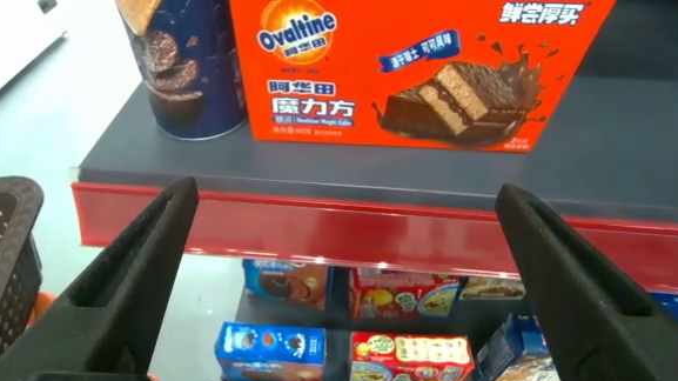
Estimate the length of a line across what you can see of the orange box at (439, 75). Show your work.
True size ≈ 17.7 cm
Edges: (242, 75), (571, 75)
Size in the image = 571 - 242 = 329 px
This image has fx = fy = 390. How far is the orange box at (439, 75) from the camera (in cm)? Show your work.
Depth = focal length * true size / size in the image = 390 * 17.7 / 329 = 21.0 cm
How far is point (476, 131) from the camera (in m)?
0.233
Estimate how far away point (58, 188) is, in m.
1.458
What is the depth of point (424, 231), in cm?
22.4
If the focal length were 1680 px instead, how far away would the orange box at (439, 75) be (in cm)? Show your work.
Depth = focal length * true size / size in the image = 1680 * 17.7 / 329 = 90.4 cm
